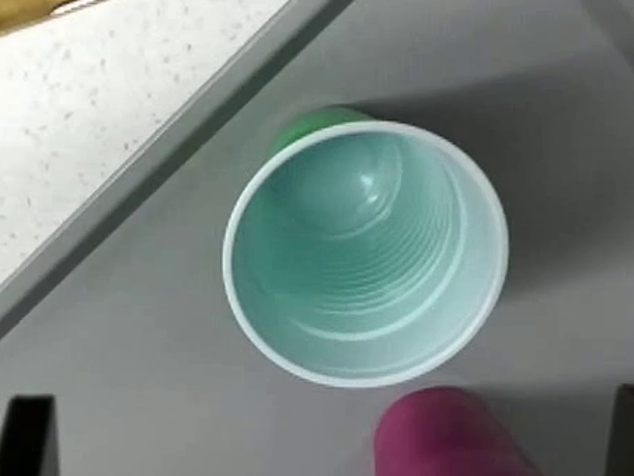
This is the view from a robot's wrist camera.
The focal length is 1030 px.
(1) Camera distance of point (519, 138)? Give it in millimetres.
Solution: 462 millimetres.
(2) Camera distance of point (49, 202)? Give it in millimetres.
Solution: 454 millimetres.
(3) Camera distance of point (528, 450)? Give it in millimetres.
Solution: 508 millimetres.
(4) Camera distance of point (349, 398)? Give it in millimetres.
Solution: 491 millimetres.
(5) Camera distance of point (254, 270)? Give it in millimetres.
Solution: 394 millimetres.
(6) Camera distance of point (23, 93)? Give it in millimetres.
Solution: 438 millimetres.
